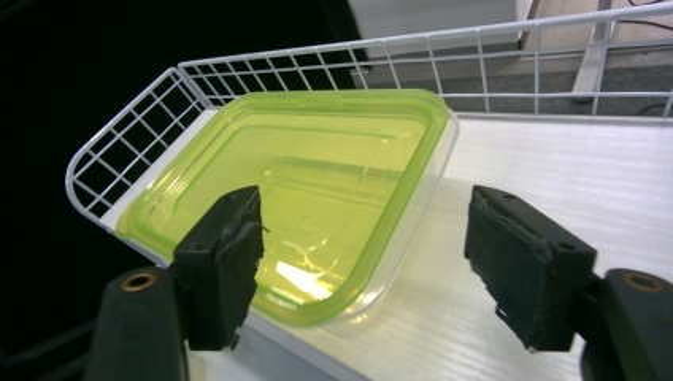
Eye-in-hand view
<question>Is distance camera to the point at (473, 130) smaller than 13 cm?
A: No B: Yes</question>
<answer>A</answer>
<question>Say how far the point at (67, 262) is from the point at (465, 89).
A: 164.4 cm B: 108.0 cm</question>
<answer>A</answer>
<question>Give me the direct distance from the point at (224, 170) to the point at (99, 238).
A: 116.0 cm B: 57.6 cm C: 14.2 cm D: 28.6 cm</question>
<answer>A</answer>
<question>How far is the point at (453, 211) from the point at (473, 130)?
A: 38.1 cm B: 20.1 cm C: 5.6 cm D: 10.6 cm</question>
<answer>C</answer>
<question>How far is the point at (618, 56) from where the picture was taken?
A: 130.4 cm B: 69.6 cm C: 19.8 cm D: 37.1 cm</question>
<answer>A</answer>
